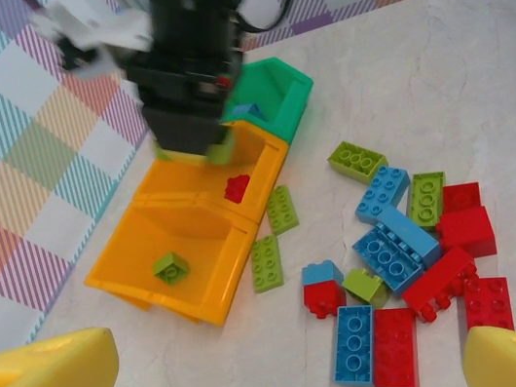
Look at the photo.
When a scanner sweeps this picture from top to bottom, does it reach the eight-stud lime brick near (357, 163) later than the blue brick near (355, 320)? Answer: No.
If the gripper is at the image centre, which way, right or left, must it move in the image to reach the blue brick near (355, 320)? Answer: Right.
